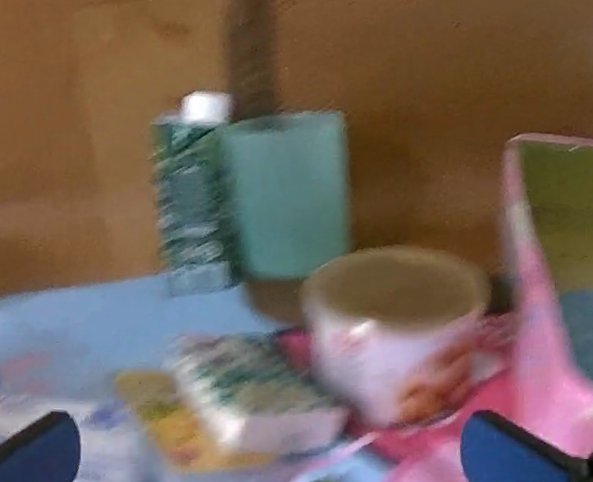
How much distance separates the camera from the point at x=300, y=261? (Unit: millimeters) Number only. 415
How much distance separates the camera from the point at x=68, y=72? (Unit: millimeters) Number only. 419
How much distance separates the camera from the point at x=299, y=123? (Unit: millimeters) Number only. 401
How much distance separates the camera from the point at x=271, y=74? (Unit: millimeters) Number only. 437
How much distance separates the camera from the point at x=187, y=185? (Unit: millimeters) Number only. 398
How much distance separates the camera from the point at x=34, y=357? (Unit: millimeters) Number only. 336
